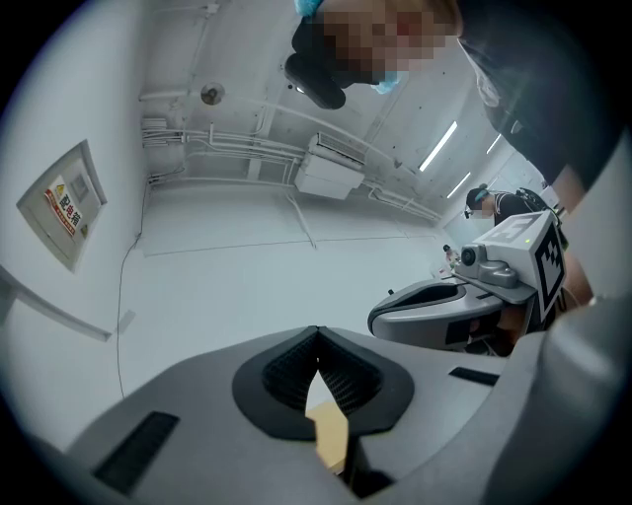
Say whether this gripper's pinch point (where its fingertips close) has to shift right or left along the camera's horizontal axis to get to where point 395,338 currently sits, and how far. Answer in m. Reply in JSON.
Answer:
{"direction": "right", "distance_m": 0.053}

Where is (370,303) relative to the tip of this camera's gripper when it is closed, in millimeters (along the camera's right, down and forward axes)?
(592, 506, 1440)

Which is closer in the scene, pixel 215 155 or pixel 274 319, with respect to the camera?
pixel 274 319

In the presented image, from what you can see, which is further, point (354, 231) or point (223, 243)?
point (354, 231)

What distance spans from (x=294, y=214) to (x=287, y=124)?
124.7 centimetres

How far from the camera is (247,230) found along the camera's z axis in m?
1.462

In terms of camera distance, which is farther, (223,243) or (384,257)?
(384,257)

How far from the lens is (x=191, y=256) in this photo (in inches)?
41.17

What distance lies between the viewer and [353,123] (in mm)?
1847

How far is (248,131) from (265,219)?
1.084 metres

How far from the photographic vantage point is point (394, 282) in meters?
1.952

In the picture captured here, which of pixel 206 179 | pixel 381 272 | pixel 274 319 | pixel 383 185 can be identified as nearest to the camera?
pixel 274 319

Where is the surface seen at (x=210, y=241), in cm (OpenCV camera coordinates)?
(-96.9, -10.7, 120.9)

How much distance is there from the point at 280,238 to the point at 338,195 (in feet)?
4.175

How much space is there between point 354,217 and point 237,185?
6.306 ft

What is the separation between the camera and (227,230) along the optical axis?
1357 millimetres

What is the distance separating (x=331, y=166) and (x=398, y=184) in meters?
2.599

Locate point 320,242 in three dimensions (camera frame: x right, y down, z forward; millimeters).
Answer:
(50, -130, 1807)

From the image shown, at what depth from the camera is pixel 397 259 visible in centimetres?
235.7

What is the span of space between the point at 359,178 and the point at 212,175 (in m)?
2.080

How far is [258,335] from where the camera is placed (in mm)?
940

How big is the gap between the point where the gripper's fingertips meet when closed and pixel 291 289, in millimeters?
1218

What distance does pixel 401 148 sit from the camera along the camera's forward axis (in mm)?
2511

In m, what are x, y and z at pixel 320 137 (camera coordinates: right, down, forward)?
(0.049, -1.380, 1.527)

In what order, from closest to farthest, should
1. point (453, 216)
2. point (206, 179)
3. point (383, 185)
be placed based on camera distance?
1. point (206, 179)
2. point (383, 185)
3. point (453, 216)

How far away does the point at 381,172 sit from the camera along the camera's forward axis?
297.6cm

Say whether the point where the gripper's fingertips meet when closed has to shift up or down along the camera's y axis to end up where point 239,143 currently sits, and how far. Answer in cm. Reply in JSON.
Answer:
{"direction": "up", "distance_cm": 130.6}
